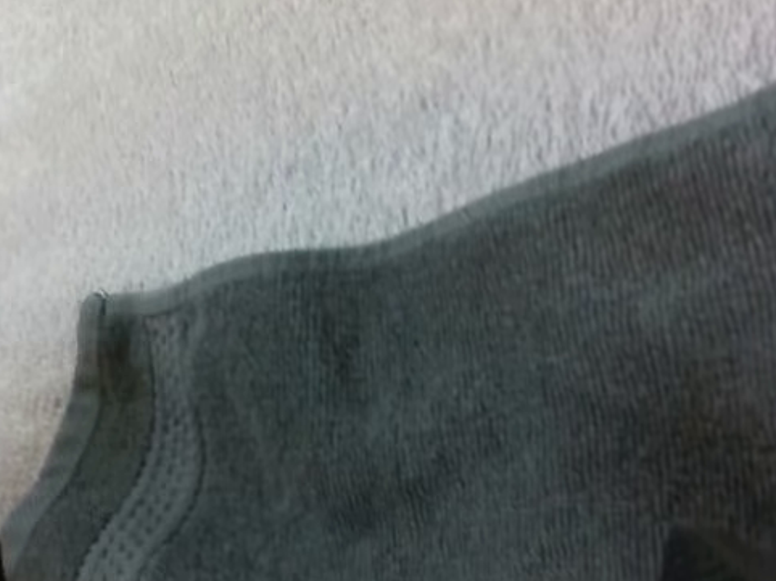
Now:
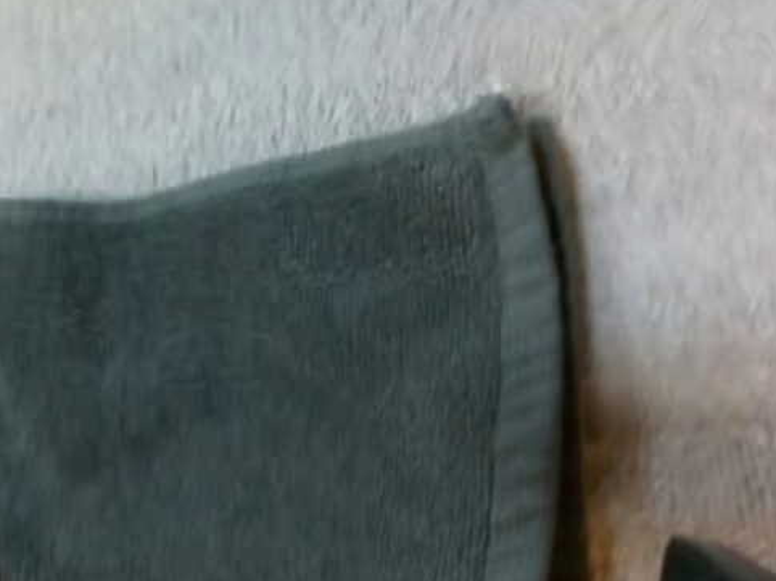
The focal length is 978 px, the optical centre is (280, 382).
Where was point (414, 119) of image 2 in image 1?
[710, 105]
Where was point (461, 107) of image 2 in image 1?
[769, 82]
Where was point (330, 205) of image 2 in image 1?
[619, 208]
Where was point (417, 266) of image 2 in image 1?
[736, 258]
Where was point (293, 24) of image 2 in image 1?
[553, 34]
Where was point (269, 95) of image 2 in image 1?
[532, 110]
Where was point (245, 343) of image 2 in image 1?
[531, 369]
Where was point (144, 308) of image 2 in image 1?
[409, 347]
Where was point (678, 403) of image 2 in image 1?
out of view
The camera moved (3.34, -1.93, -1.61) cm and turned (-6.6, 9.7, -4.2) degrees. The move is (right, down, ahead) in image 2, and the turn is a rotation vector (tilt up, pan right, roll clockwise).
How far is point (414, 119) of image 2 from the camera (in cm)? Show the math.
In image 1: (710, 105)
Lens distortion: small
With the camera's turn undone = (710, 105) rotated by (6.6, -9.7, 4.2) degrees = (559, 25)
Parallax in x = 559 − 414 = 145 px
Pixels from centre = 559 − 280 = 279 px
Depth = (focal length × move right − pixels from centre × move ahead) ÷ parallax = (978 × 3.34 − 279 × (-1.61)) ÷ 145 = (3266.52 − (-449.19)) ÷ 145 = 3715.71 ÷ 145 = 25.6 cm
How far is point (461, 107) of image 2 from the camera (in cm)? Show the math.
In image 1: (769, 82)
Lens distortion: small
With the camera's turn undone = (769, 82) rotated by (6.6, -9.7, 4.2) degrees = (615, 10)
Parallax in x = 615 − 461 = 154 px
Pixels from centre = 615 − 280 = 335 px
Depth = (focal length × move right − pixels from centre × move ahead) ÷ parallax = (978 × 3.34 − 335 × (-1.61)) ÷ 154 = (3266.52 − (-539.35)) ÷ 154 = 3805.87 ÷ 154 = 24.7 cm
